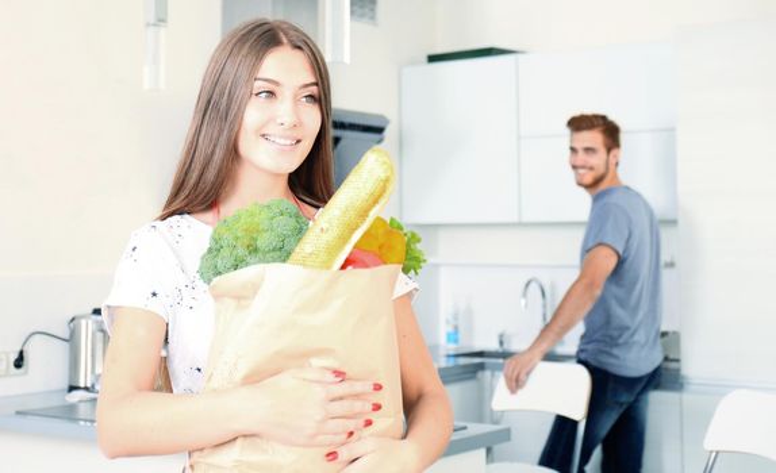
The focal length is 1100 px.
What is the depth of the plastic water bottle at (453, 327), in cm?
510.2
